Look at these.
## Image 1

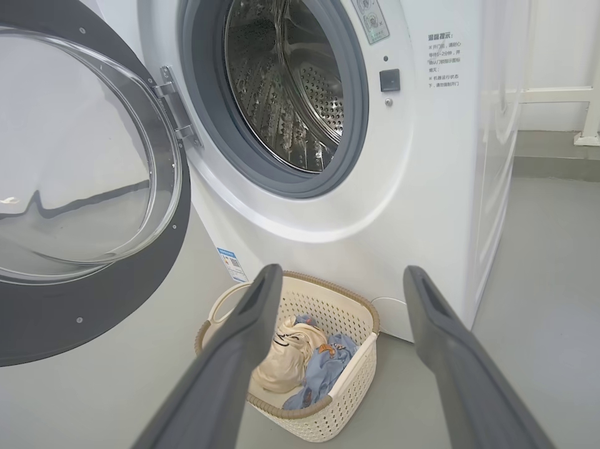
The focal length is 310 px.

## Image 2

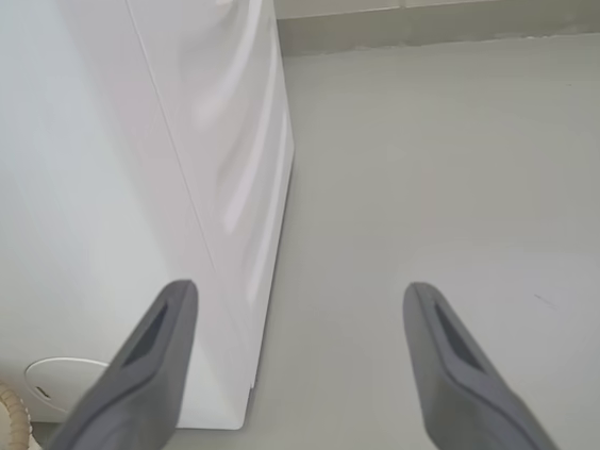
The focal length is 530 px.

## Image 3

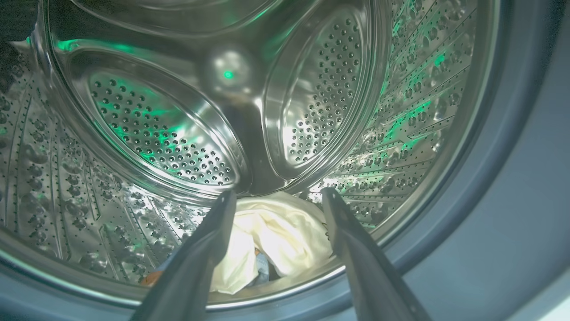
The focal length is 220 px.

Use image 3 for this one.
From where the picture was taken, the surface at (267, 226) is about 246 millimetres away.
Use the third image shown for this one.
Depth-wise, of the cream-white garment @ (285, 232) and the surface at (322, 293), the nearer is the surface at (322, 293).
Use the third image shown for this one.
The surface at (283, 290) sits 195 millimetres from the camera.
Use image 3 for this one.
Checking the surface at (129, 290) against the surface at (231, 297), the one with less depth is the surface at (129, 290).
